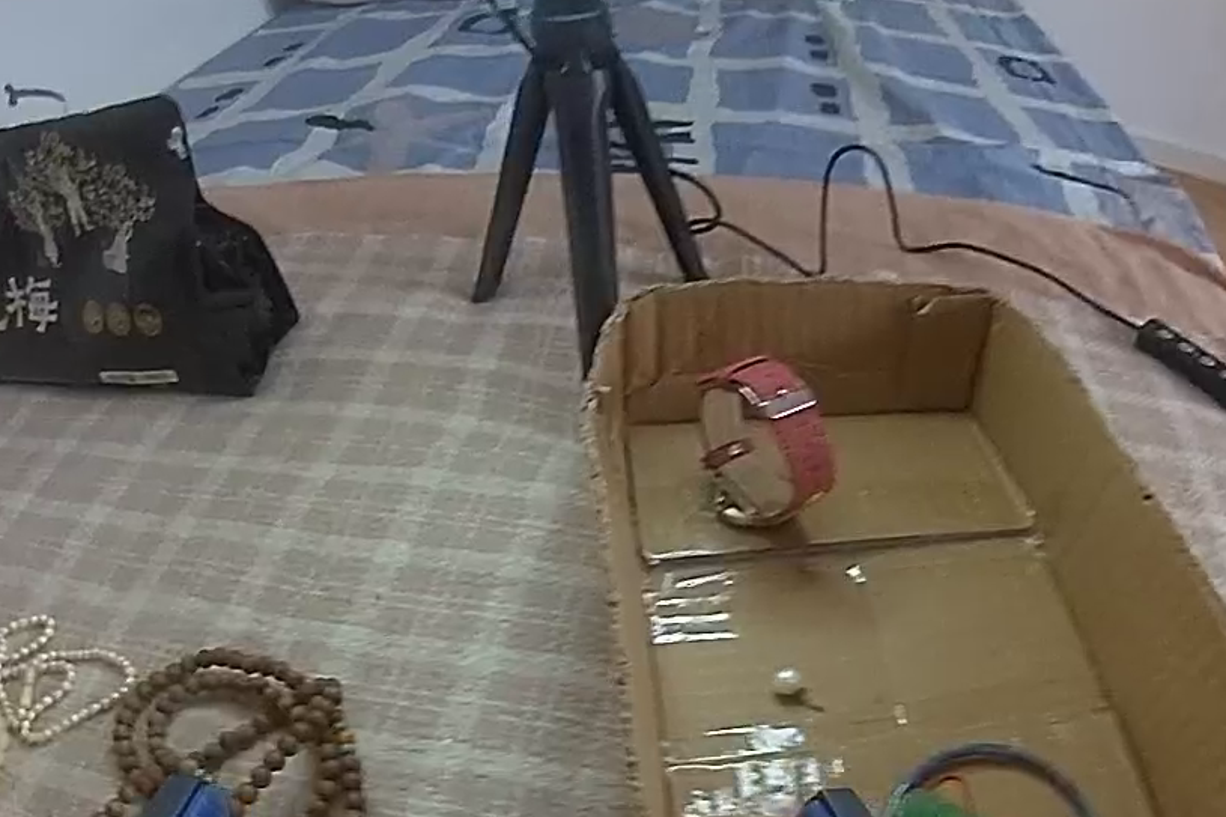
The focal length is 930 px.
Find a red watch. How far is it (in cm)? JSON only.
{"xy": [772, 438], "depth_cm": 28.8}
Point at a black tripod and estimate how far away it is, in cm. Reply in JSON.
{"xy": [569, 100], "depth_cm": 33.2}
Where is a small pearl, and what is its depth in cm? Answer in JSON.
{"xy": [787, 686], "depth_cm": 28.1}
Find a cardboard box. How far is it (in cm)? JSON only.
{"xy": [1171, 551], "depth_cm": 22.9}
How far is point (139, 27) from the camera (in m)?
0.857
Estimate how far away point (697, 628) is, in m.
0.301
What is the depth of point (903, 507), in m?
0.325
